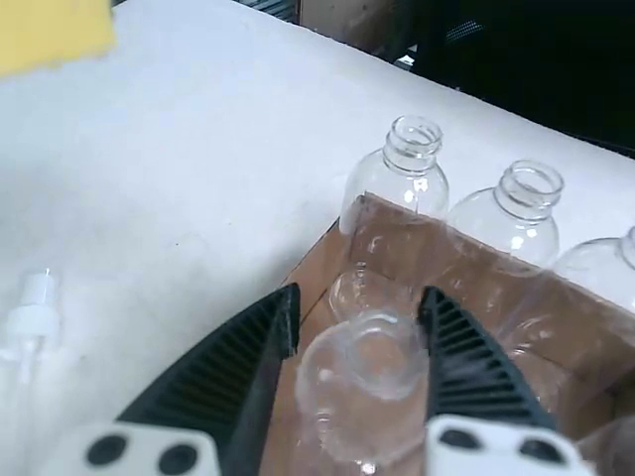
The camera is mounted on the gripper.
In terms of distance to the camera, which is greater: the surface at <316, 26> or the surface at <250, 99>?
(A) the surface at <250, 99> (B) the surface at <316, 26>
B
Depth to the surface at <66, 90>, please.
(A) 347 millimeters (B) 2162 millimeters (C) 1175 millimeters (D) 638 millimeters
A
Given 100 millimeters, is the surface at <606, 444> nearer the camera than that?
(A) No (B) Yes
A
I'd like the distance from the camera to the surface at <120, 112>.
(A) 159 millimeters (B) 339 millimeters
B
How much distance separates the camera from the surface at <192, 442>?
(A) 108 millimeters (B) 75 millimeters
B
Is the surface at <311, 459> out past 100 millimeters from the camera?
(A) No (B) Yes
B
